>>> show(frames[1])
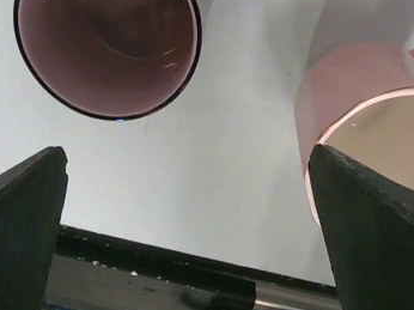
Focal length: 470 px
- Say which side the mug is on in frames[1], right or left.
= left
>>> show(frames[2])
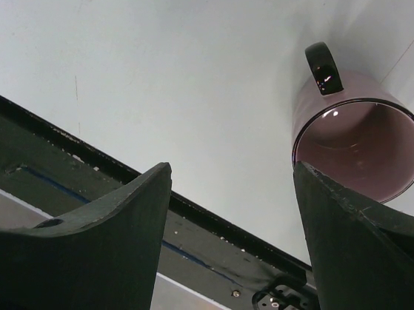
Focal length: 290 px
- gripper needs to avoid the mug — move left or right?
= left
